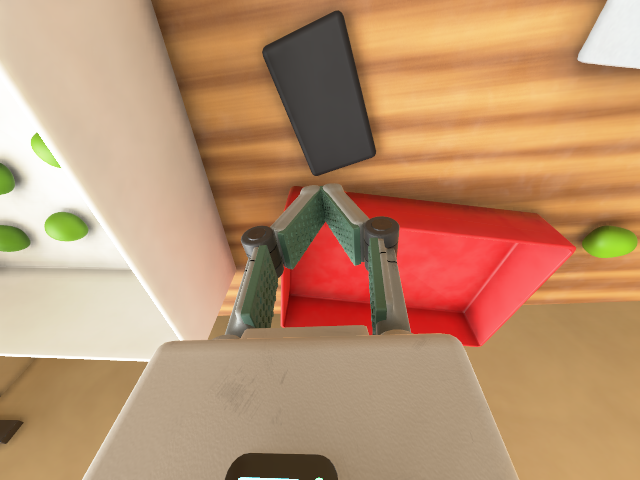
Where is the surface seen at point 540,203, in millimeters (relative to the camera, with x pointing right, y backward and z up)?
(360, -415, 60)

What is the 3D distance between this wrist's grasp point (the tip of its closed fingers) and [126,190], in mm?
214

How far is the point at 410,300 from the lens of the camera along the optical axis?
57.6cm

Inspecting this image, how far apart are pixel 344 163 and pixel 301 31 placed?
0.159 m

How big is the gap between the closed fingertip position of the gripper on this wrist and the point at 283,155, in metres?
0.258

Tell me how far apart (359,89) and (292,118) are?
0.091 meters

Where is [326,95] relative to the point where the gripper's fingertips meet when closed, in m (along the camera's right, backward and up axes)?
(0.006, -0.159, 0.160)

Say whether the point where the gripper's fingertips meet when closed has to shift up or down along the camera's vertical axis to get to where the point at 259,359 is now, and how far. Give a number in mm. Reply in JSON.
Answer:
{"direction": "down", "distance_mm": 47}

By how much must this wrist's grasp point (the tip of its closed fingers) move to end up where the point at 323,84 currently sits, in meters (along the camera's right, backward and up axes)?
(0.002, -0.152, 0.169)

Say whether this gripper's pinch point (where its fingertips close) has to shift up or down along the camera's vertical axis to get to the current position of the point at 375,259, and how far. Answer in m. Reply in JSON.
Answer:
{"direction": "down", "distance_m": 0.027}

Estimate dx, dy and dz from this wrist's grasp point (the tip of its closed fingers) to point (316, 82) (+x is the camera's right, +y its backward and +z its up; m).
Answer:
(-0.006, -0.151, 0.171)

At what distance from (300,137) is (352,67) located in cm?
10.3

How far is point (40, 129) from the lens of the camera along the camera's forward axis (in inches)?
6.96

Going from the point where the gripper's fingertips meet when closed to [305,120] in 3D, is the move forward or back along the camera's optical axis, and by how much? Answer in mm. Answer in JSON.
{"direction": "forward", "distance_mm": 178}

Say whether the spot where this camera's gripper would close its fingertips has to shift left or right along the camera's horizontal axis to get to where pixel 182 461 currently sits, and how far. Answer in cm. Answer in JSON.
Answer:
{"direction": "left", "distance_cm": 2.7}

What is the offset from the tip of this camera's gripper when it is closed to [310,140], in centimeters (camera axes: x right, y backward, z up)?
(-1.5, -19.4, 11.8)

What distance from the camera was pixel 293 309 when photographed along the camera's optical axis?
55.1 centimetres

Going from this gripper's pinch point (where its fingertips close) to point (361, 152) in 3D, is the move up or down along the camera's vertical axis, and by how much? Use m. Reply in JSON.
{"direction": "up", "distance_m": 0.104}

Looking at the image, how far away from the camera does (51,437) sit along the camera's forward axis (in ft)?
3.565

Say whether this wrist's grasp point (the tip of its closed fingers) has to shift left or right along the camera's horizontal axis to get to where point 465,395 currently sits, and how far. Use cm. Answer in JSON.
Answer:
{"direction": "right", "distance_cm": 2.6}
